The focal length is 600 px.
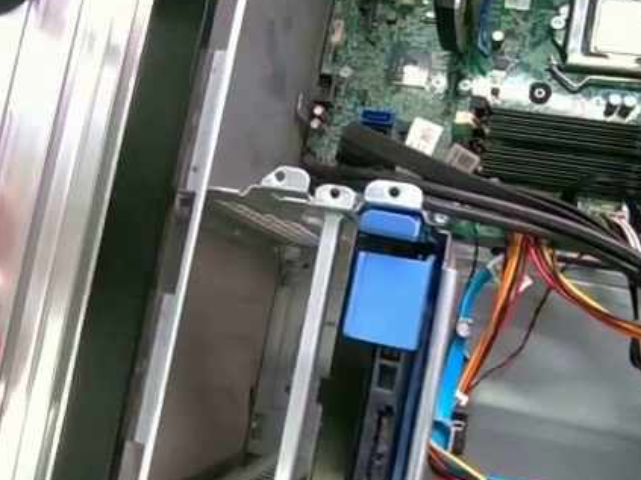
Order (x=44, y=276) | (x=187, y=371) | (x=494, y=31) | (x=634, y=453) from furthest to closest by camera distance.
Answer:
(x=44, y=276) > (x=494, y=31) > (x=634, y=453) > (x=187, y=371)

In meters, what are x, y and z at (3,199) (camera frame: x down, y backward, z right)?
(-0.026, -0.404, -0.206)

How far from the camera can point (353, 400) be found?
17.6 cm

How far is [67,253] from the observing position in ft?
1.272

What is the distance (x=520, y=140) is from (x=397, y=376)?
7.07 inches

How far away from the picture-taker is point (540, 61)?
1.032 feet

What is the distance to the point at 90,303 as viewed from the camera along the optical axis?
7.03 inches

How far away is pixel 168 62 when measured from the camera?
185 millimetres

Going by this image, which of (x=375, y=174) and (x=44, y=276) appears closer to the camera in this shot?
(x=375, y=174)

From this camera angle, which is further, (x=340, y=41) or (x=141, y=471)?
(x=340, y=41)

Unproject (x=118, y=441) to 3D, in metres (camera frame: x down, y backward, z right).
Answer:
(0.058, -0.172, -0.058)

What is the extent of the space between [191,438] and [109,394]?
0.082m

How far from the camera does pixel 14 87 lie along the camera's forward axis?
0.414 m

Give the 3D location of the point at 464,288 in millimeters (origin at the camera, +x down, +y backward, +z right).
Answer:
(21, -259, 63)

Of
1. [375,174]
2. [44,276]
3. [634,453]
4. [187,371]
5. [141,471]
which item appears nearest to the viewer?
[141,471]

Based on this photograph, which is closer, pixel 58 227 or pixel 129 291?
pixel 129 291

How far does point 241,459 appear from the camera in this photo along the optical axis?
317 mm

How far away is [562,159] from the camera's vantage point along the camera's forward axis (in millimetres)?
300

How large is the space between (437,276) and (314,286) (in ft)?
0.125

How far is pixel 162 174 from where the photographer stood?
18.0cm

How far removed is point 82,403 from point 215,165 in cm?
8.0

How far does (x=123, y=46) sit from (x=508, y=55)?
24.2 centimetres

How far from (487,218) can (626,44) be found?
14.0 cm
